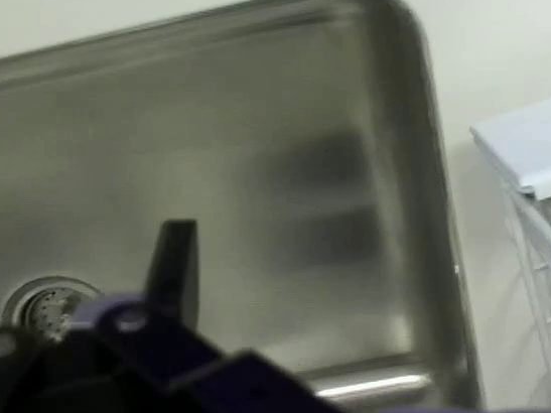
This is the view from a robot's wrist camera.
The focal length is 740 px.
Could you tell me how far apart the surface at 115,186 and the surface at 296,305 really are in centimeters? Spell it out.
twenty centimetres
the depth at the surface at 152,243 in centimeters? Spell it out.
sixty-eight centimetres
Of the surface at 53,270 and the surface at 478,198, which sits deeper in the scene?
the surface at 53,270
